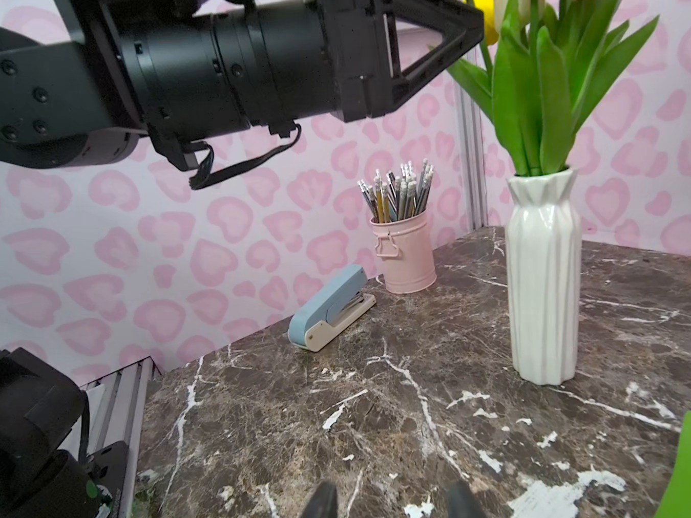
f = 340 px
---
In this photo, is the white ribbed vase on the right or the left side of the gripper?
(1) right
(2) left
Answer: 1
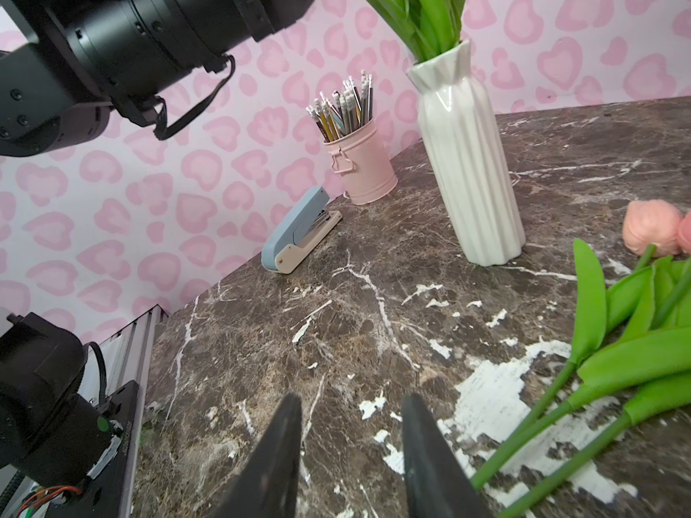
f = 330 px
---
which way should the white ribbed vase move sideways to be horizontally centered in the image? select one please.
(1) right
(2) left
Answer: 2
